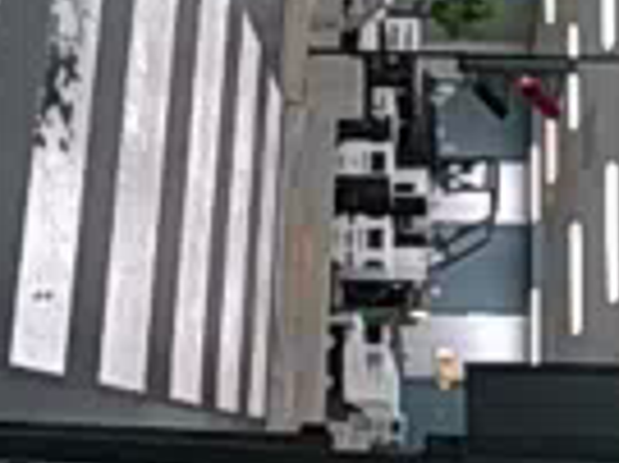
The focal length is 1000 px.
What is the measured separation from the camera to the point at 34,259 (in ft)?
9.109

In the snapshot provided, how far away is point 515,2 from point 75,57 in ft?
22.674

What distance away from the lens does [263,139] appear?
642.9 cm

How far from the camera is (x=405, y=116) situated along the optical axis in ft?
30.550

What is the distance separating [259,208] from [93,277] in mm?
3017

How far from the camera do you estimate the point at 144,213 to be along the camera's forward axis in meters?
3.822

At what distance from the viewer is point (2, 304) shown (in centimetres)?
257.6

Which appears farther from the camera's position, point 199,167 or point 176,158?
point 199,167

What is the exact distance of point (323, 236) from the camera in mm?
7939

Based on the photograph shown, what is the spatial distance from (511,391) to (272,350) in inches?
211.76

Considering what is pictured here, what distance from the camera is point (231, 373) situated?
562.8cm

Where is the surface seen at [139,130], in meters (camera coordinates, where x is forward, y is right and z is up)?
(3.742, -0.650, 0.384)

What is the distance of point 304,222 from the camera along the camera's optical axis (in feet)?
25.475

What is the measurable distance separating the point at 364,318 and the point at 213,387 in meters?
4.563

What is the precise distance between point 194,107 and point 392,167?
4.879 metres

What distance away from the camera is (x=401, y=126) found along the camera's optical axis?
9.299 m

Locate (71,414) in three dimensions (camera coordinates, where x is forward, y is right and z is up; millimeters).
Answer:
(3086, -753, -574)

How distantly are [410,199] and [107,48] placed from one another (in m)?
6.265

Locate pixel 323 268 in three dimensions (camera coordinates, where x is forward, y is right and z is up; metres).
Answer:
(7.954, 0.089, -0.287)
